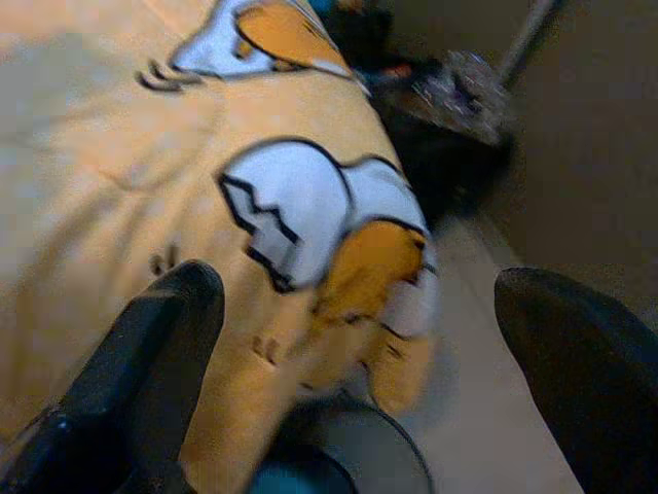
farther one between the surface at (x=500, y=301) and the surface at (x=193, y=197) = surface at (x=193, y=197)
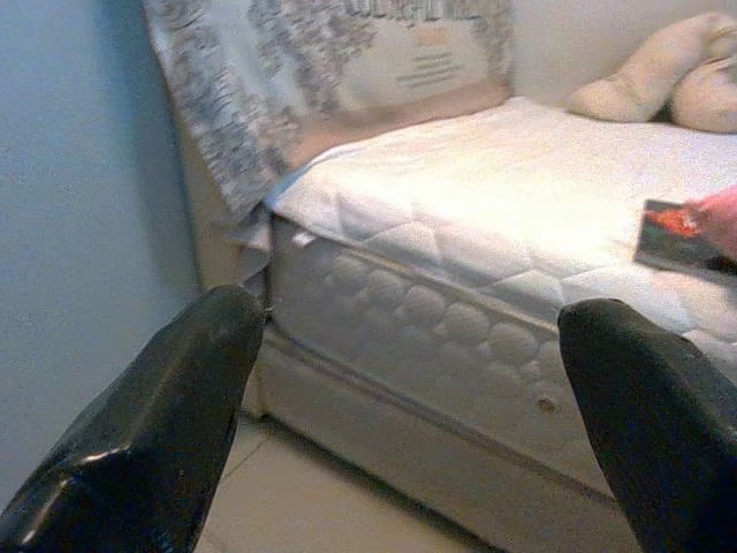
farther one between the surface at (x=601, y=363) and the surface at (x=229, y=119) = surface at (x=229, y=119)
